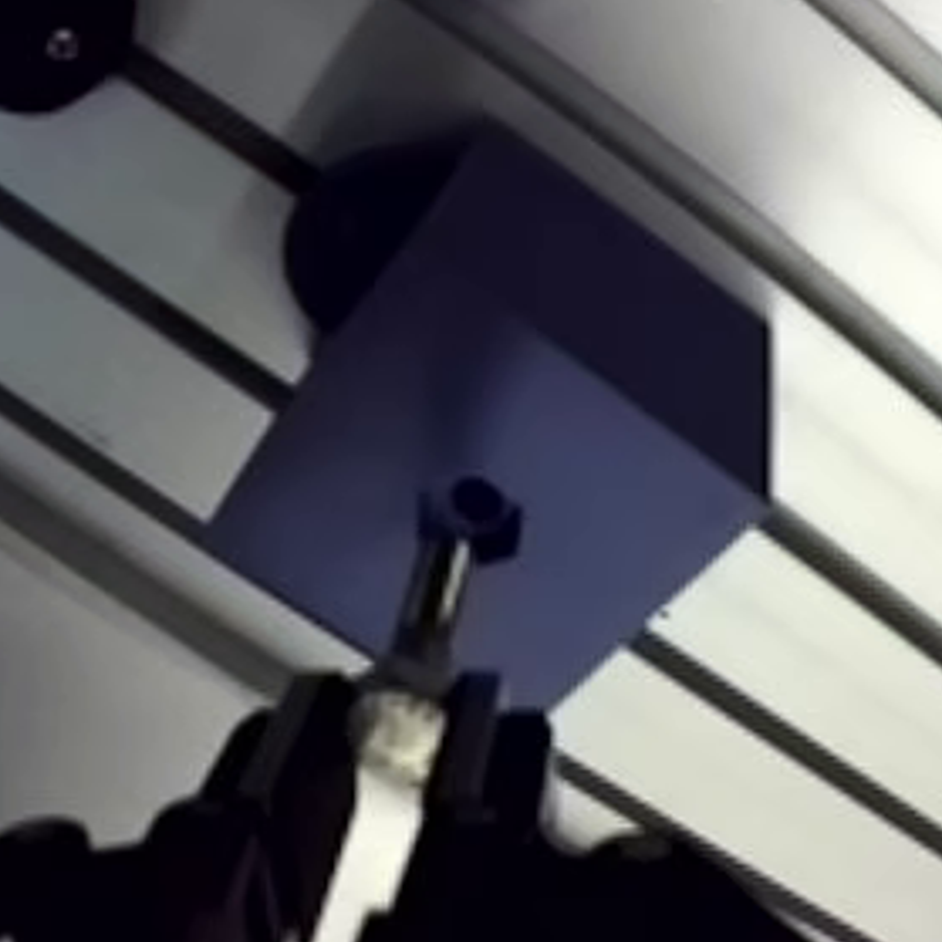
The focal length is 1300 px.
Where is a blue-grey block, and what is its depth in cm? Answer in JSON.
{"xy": [538, 359], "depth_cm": 20.4}
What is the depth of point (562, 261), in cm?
22.4
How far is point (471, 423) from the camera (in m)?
0.212
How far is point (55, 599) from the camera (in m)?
0.323
